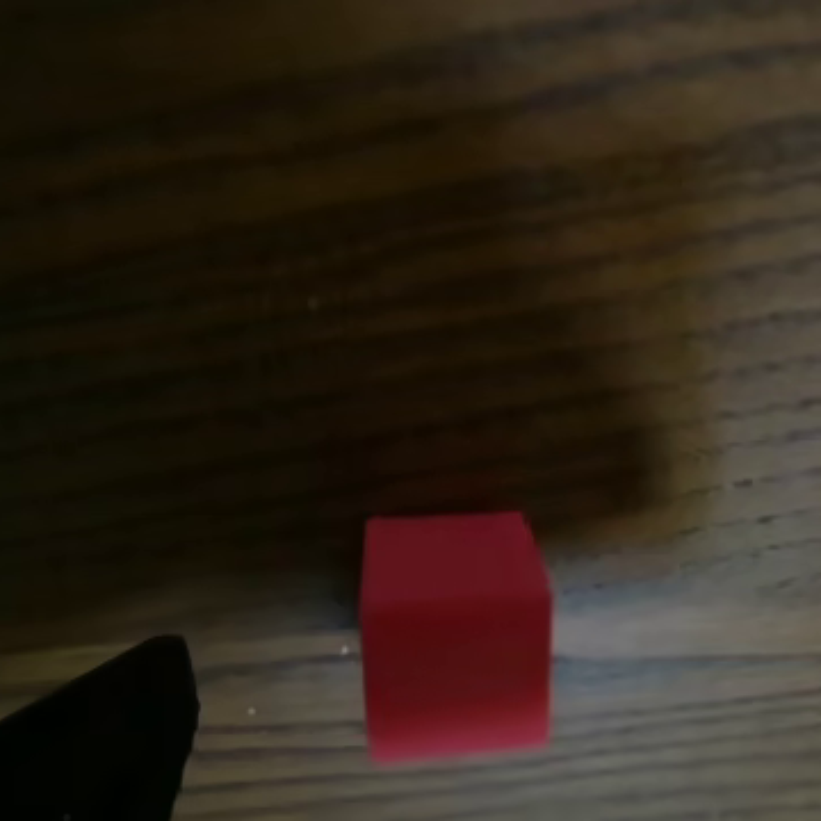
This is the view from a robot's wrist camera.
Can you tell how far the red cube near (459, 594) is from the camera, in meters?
0.098 m.

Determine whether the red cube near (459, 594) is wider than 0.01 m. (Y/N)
Y.

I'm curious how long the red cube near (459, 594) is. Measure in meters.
0.035 m.

